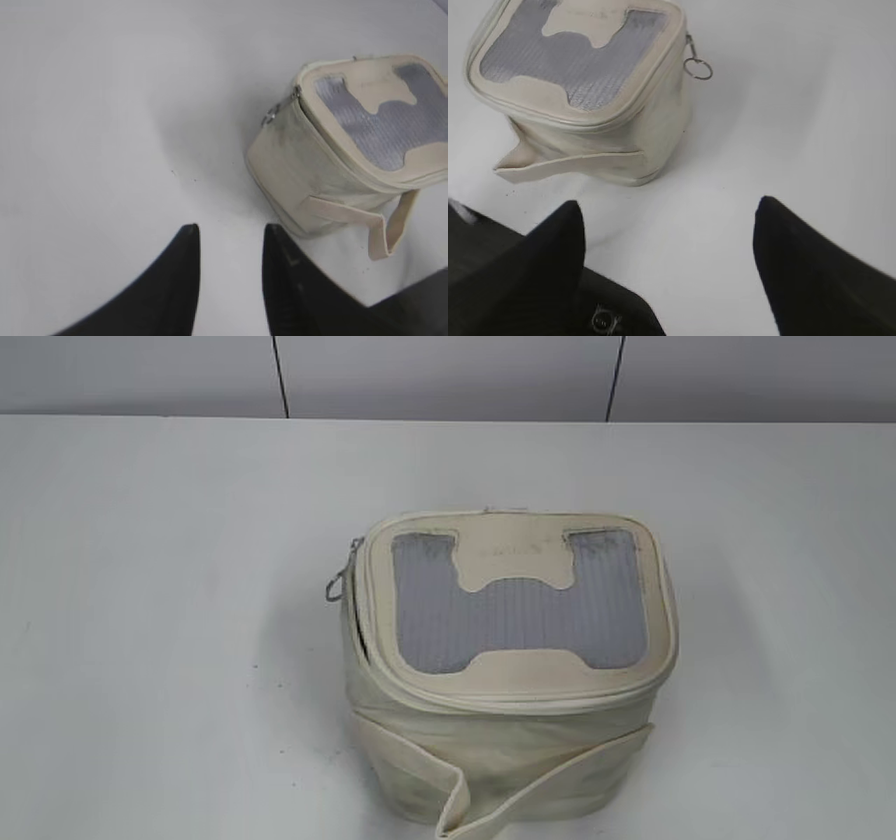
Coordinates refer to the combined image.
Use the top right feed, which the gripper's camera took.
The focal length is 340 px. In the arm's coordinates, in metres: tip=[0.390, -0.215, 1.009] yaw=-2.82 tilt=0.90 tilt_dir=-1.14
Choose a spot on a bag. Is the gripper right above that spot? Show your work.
Bag: at (624, 133)
Spot straight below the gripper: (699, 289)
Error right in the image ≈ -0.046 m
Error up in the image ≈ 0.102 m
Image right, in the arm's axes = (cos(yaw), sin(yaw)) = (cos(-2.82), sin(-2.82)) = (-0.949, -0.316)
Image up, in the arm's axes = (-sin(yaw), cos(yaw)) = (0.316, -0.949)
Move = error right × image right + error up × image up = -0.046 × (-0.949, -0.316) + 0.102 × (0.316, -0.949) = (0.076, -0.082) m
Goal = tip + move = (0.390, -0.215) + (0.076, -0.082) = (0.466, -0.297) m
Distance to move = √(0.076² + (-0.082)²) = 0.112 m
Lined up (within 0.02 m)? 0.112 ≥ 0.02, so no
